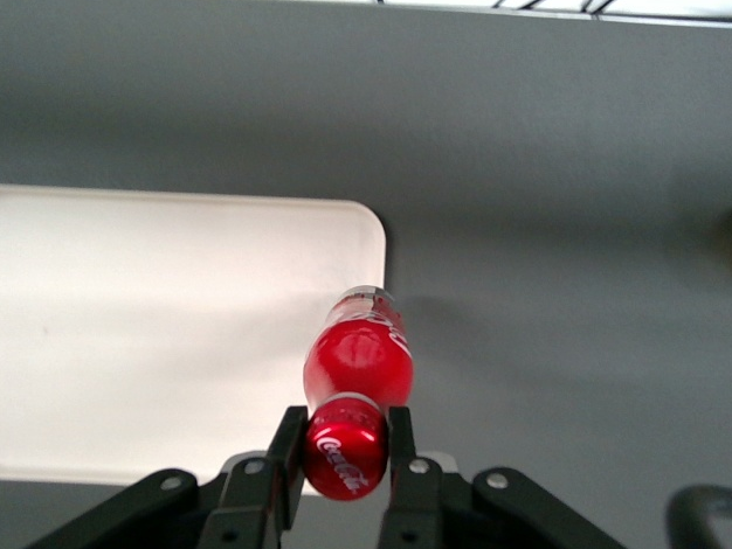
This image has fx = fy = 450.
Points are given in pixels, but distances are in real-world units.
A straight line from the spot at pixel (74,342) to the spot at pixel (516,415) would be 41.4 cm long.
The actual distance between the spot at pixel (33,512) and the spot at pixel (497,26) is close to 62.0 cm.
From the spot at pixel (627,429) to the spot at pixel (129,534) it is 44.9 cm.
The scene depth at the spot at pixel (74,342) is 41.3 cm.
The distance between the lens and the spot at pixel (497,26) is 39.6 cm.
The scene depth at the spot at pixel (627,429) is 41.6 cm.
